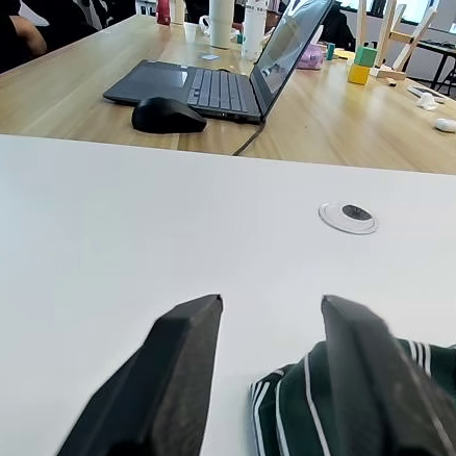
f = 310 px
If this photo were flipped vertically, which side would the mouse be on, right or left? -> left
In 'the cup is ___ the camera than the laptop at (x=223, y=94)', which phrase, farther from or closer to, would make the sentence right? -> farther from
With view-space z negative in front of the camera, would the mouse or the cup have a z of smaller magnitude? Answer the mouse or the cup. -> the mouse
